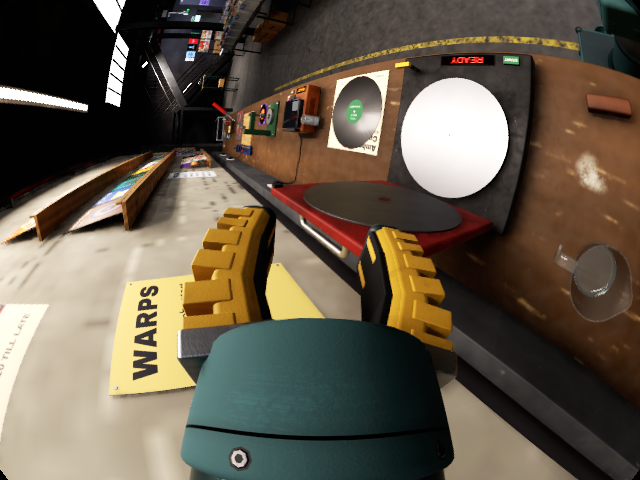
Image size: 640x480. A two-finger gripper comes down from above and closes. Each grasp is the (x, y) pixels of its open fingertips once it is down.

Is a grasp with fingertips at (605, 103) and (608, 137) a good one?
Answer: No

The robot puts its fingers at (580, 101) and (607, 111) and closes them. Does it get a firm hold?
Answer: No

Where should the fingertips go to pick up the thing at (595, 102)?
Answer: [[604, 91], [610, 125]]

